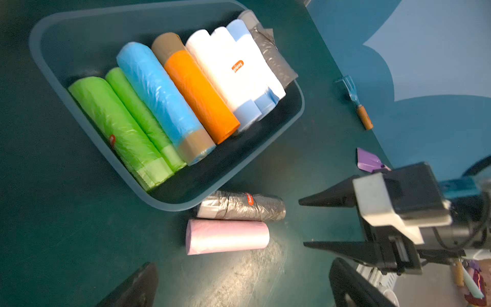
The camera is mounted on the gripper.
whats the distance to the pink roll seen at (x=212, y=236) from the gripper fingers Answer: About 0.155 m from the pink roll seen at (x=212, y=236).
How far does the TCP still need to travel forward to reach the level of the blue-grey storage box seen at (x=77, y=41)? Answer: 0.178 m along the approach axis.
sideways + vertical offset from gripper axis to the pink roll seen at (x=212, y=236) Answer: The in-plane displacement from the gripper axis to the pink roll seen at (x=212, y=236) amounts to 0.041 m left and 0.102 m down.
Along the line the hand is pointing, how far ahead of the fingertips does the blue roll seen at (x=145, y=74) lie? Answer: That'd be 0.165 m.
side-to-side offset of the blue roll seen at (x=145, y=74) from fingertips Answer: For the blue roll seen at (x=145, y=74): 0.114 m left.
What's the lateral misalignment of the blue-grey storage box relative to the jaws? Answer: 0.192 m left, roughly.
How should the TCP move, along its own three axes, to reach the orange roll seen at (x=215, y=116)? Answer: 0.036 m left, 0.038 m up and 0.174 m forward.
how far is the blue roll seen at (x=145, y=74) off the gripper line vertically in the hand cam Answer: Jog 0.087 m up.
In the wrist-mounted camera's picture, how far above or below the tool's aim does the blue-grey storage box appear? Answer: I'd say 0.120 m up.
